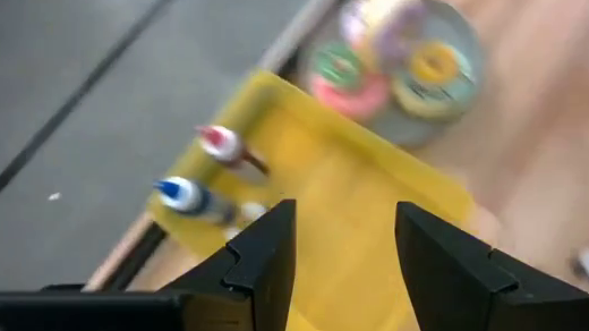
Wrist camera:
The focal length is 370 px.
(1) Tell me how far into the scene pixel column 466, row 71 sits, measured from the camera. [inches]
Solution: 14.1 in
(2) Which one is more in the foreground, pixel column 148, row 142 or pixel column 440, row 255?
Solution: pixel column 440, row 255
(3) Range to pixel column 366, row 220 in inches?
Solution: 14.6 in
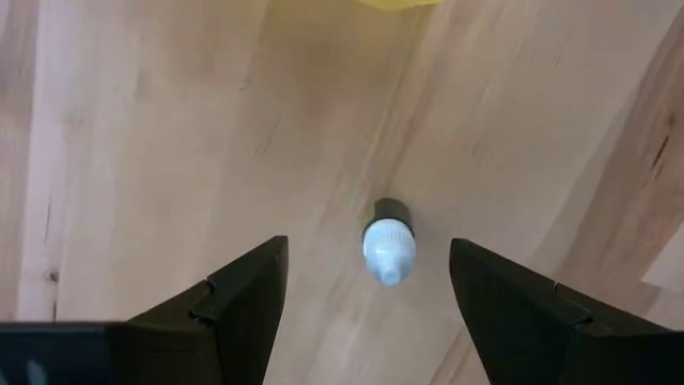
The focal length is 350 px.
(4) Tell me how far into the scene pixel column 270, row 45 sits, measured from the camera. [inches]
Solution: 5.1 in
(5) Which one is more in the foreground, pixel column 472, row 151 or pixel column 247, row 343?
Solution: pixel column 247, row 343
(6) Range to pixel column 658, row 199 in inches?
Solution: 5.1 in
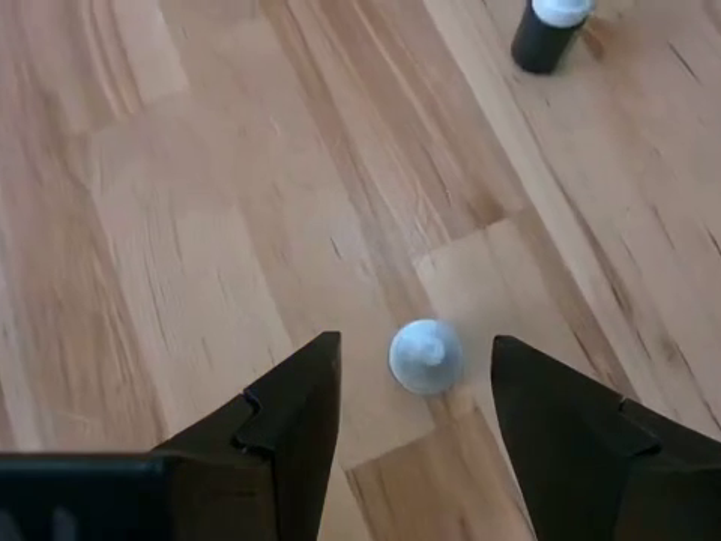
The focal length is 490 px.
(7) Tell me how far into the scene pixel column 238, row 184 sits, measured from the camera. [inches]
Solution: 6.4 in
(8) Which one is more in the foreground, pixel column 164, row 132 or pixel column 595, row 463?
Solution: pixel column 595, row 463
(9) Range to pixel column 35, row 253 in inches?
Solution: 6.4 in
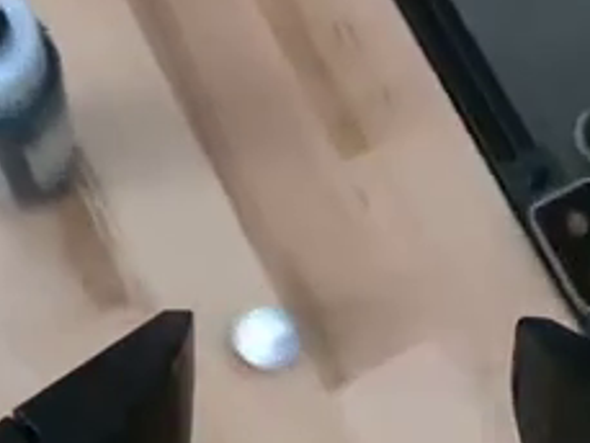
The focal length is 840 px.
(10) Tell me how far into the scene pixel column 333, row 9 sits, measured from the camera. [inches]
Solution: 12.4 in
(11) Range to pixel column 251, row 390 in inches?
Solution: 10.8 in
